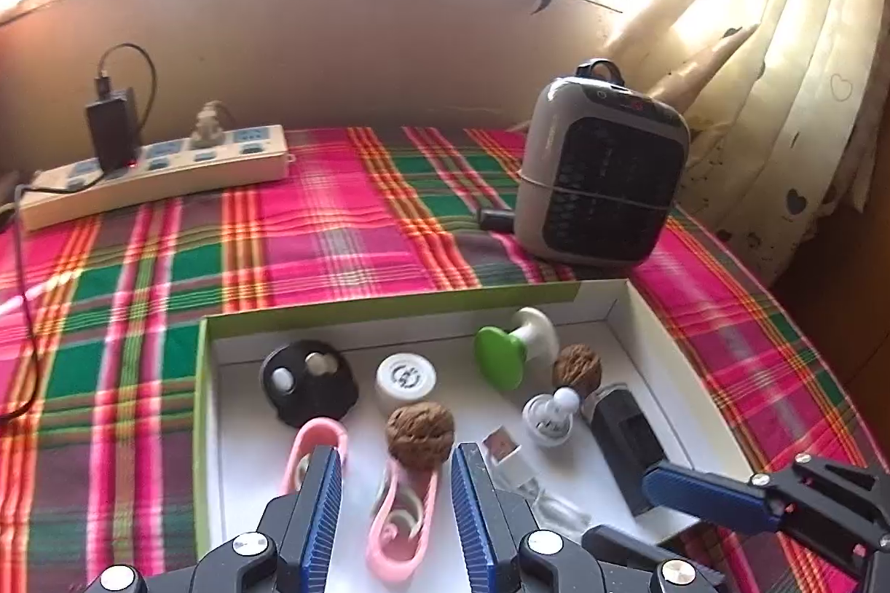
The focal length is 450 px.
If a grasp were aimed at the exact centre of this view, on which side of the white power strip would the gripper close, right or left?
=> right
Suppose the frame gets spun around a half turn. Would the walnut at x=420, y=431 then be to the left or right of the white power strip?
=> left
Compared with the white power strip, does the walnut need the focus ring turned more toward infinity?
=> no
Suppose the image is rotated 180 degrees. Which of the white power strip or the walnut would end up nearer the bottom edge?
=> the white power strip
